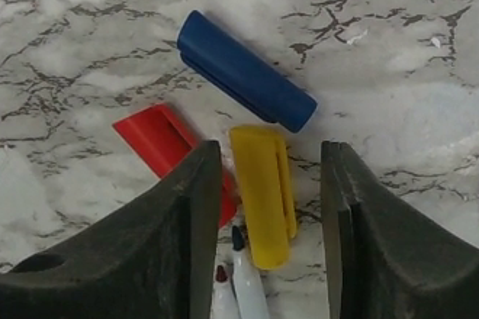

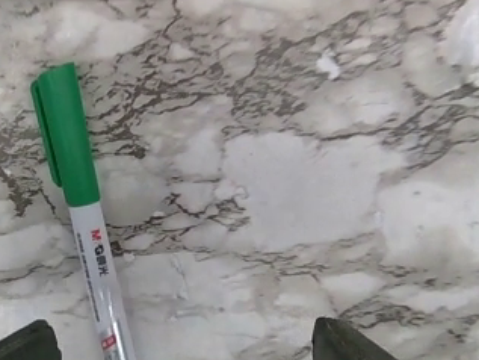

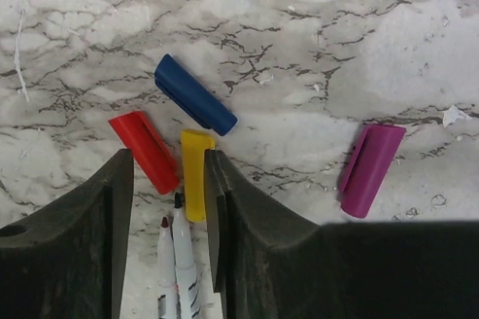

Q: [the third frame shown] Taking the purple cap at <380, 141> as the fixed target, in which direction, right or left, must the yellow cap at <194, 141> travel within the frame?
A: right
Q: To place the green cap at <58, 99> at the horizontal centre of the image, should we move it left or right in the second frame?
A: right
